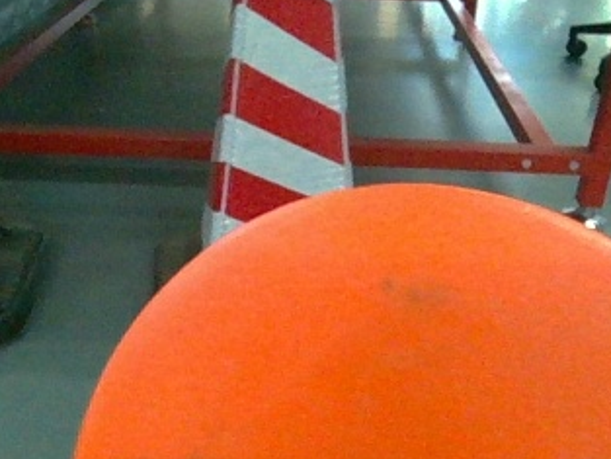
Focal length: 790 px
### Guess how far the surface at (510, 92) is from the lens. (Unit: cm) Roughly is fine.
165

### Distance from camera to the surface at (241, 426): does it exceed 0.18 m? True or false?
false

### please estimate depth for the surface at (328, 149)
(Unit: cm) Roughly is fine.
102

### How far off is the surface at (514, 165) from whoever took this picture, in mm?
1367

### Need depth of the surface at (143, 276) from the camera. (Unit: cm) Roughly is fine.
124

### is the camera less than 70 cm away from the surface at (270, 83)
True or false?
false

